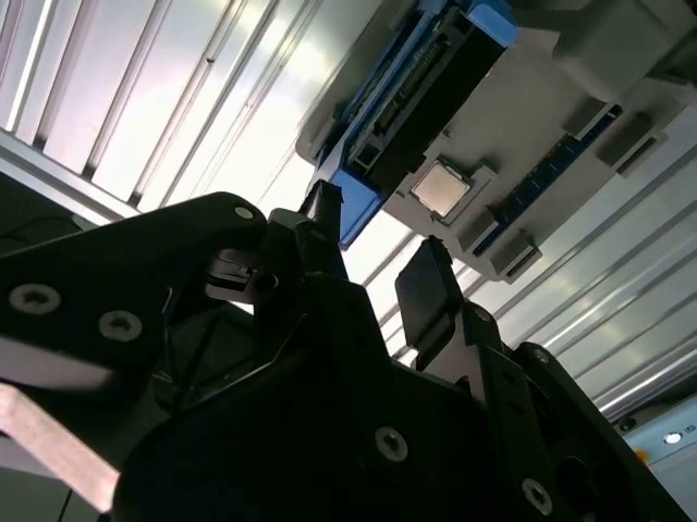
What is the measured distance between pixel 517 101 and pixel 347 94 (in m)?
0.12

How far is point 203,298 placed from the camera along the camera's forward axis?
0.322 ft

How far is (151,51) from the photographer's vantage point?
297 mm

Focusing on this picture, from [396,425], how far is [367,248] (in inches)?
12.03

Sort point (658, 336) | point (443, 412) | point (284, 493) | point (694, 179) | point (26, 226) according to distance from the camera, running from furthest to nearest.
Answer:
point (26, 226), point (658, 336), point (694, 179), point (443, 412), point (284, 493)

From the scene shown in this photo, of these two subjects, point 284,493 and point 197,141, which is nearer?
point 284,493

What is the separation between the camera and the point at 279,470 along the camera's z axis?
0.06m

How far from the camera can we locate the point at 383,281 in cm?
38.7

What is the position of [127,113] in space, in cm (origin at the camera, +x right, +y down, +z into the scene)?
(-16.3, -10.9, 31.9)

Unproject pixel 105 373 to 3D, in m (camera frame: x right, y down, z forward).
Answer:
(-0.034, 0.016, 0.061)

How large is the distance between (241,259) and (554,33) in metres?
0.16

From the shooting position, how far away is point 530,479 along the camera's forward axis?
69mm

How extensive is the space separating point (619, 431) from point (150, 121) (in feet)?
1.72

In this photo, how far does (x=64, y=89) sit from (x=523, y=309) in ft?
1.36

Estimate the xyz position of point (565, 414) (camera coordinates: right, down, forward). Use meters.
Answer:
(0.051, 0.036, 0.100)

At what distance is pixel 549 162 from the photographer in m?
0.31

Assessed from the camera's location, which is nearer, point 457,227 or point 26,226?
point 457,227

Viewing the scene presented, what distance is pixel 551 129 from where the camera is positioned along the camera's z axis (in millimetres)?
304

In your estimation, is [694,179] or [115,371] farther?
[694,179]

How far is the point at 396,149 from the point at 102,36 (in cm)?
25.0

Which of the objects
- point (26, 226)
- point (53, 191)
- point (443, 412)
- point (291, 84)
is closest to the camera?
point (443, 412)

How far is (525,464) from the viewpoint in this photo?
0.07 metres

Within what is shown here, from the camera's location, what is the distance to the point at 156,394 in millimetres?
69
